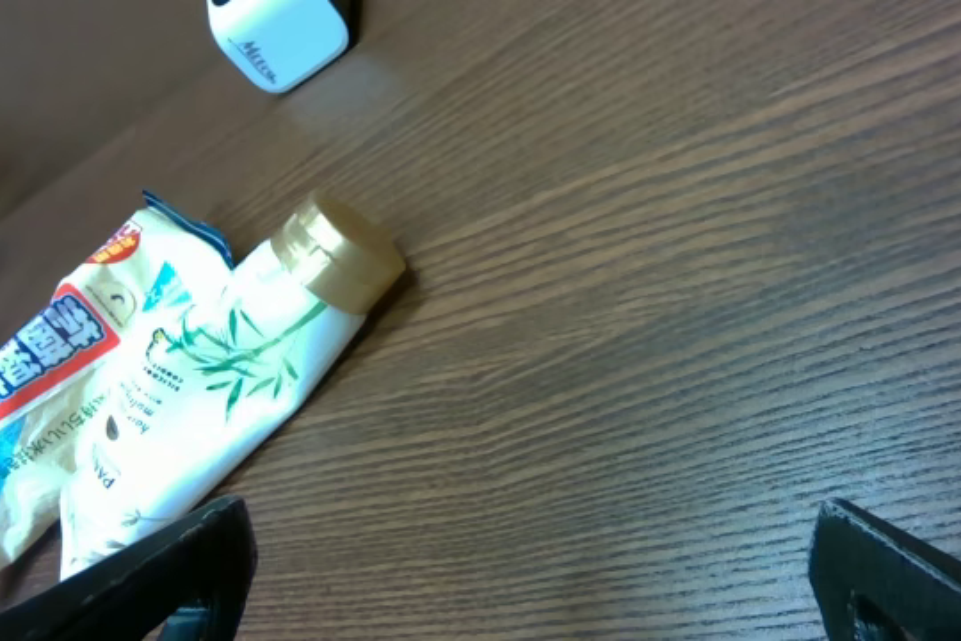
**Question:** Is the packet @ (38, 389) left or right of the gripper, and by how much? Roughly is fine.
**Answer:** left 25 cm

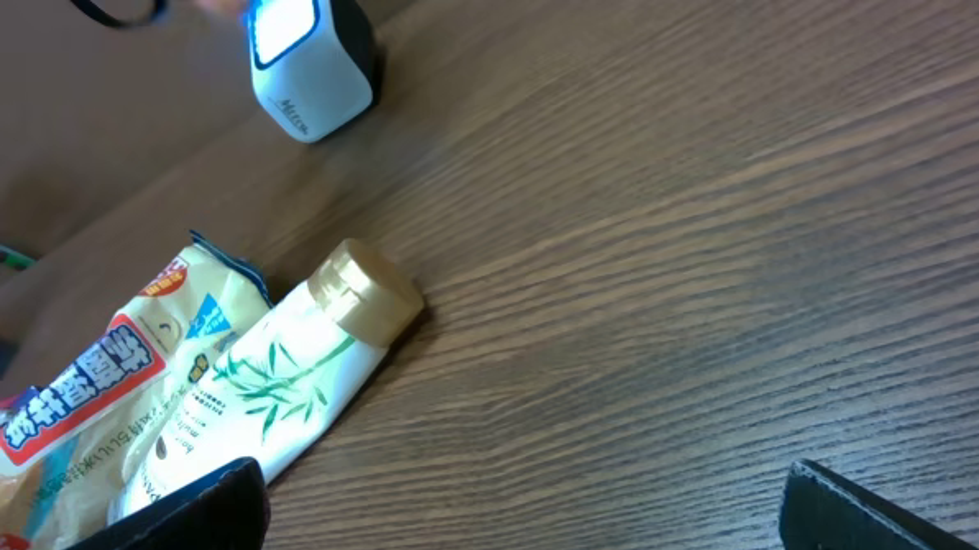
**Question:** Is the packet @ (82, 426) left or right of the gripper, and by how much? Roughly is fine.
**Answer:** left 24 cm

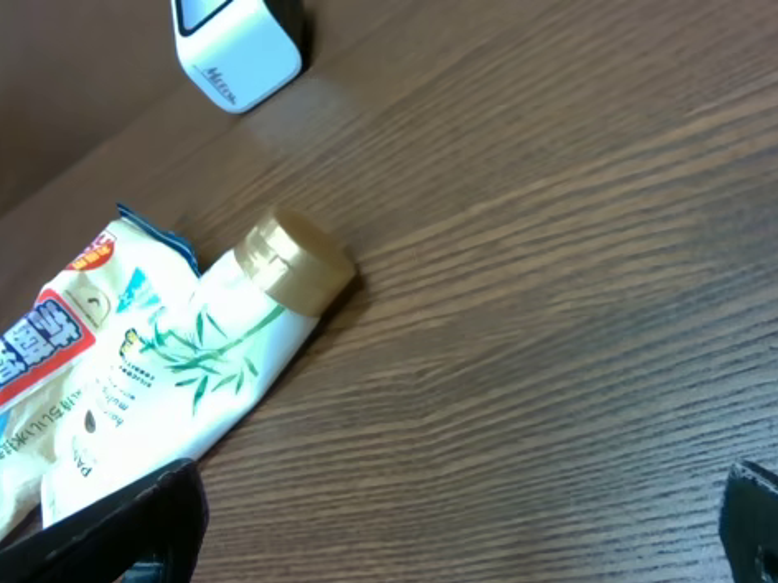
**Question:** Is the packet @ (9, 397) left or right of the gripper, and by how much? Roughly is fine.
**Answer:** left 25 cm

